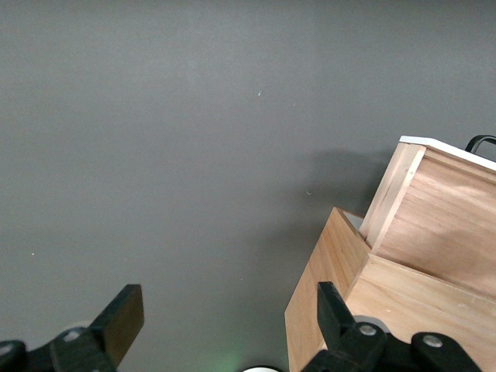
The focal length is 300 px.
> lateral/vertical alignment correction for the black bar handle
I need it in cm.
The move is 30.7 cm right and 10.7 cm up.
> How far off is the black bar handle from whoever took this picture, in cm?
38.8 cm.
